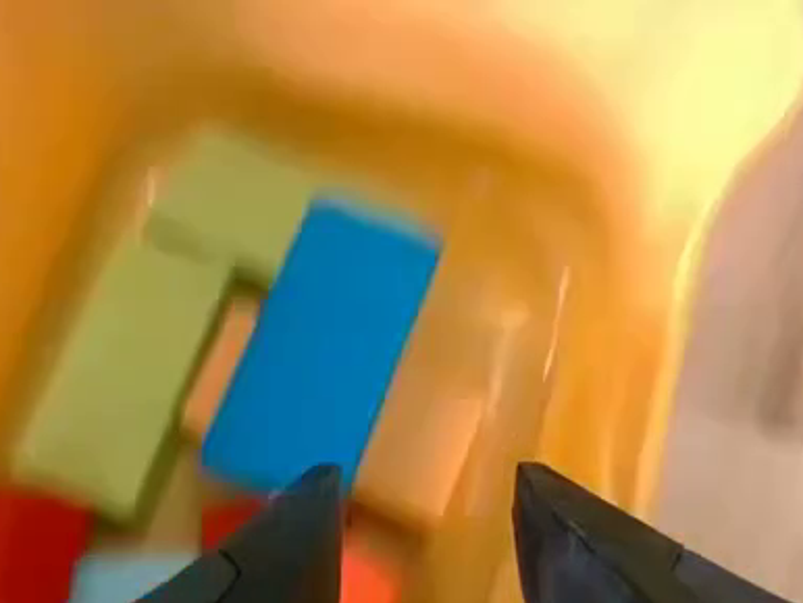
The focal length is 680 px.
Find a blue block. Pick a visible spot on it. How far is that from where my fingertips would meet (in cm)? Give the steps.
Where the fingertips would meet: pixel (435, 498), depth ≈ 11.0 cm
Blue block: pixel (323, 344), depth ≈ 13.4 cm
Ahead = object depth - fingertip depth = 13.4 - 11.0 = 2.4 cm
Right of the fingertips ≈ -2.0 cm
Down from the fingertips ≈ -2.6 cm
Distance = sqrt(ahead^2 + right^2 + down^2) = sqrt(2.4^2 + (-2.0)^2 + (-2.6)^2) = 4.1 cm
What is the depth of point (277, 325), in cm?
13.4
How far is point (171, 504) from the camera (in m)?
0.145
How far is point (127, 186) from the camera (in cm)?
16.1
